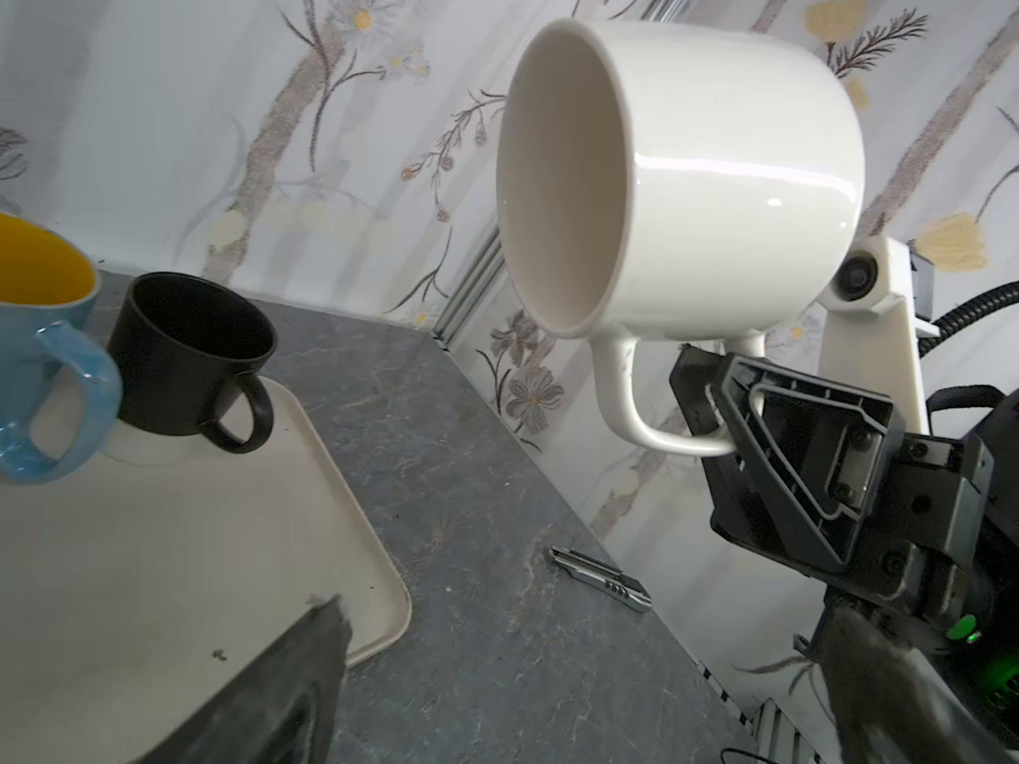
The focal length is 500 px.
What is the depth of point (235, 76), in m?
0.49
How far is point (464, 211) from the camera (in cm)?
81.6
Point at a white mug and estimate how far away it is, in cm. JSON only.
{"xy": [681, 144], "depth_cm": 11.6}
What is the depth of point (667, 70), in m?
0.12
